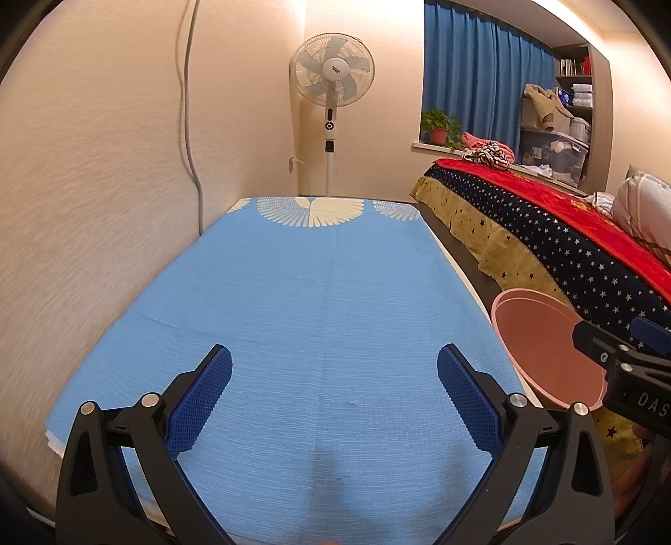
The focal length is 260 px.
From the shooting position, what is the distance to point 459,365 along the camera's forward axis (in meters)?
0.087

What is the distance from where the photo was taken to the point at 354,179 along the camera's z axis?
160.1 centimetres

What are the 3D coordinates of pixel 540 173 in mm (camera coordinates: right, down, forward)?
(1696, -834, 1518)

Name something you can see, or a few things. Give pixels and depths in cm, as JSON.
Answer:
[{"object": "pink bin", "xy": [541, 348], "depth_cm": 35.2}, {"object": "blue tablecloth", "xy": [318, 302], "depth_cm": 30.9}]

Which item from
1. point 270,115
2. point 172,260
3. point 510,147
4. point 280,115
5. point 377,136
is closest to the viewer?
point 172,260

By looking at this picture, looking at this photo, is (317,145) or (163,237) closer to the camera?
(163,237)

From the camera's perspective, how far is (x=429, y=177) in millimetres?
1146

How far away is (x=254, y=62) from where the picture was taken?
55.1 cm

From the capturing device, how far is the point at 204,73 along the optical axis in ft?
1.108

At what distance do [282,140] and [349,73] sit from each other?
50.5 centimetres

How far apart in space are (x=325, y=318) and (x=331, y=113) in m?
1.308

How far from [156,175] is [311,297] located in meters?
0.298

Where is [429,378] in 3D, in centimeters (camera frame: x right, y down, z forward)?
(8.6, 9.6, 21.2)

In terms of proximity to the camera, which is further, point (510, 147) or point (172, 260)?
point (510, 147)

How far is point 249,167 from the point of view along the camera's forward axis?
70.2 centimetres

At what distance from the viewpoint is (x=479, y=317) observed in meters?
0.267

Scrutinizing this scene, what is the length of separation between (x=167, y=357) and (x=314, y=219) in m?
0.422

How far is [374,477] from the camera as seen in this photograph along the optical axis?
13.5 centimetres
